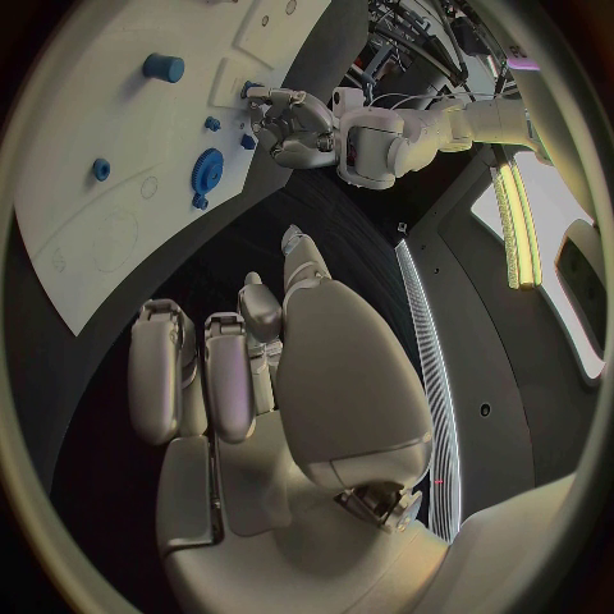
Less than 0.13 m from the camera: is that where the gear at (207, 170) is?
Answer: No.
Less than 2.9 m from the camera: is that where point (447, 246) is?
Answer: Yes.
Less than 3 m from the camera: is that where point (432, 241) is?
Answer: Yes.
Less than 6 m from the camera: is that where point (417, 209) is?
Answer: Yes.
